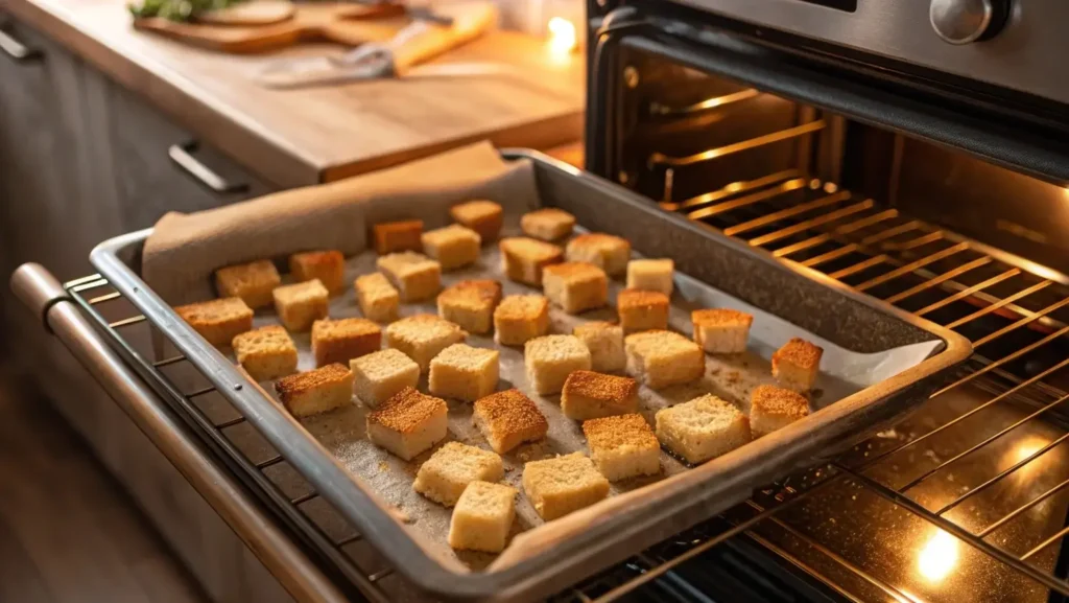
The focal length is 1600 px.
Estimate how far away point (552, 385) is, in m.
1.498
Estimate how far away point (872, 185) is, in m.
1.697
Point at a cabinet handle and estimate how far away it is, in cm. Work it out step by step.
Pixel: (203, 169)
Edges: (169, 146), (242, 191)
Size in pixels = √((242 - 169)² + (191 - 146)²) = 86 px
True size ≈ 10.5 cm
Distance from the camera = focal length · true size / size in pixels = 1600 · 10.5 / 86 = 195.3 cm
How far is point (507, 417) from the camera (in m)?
1.420
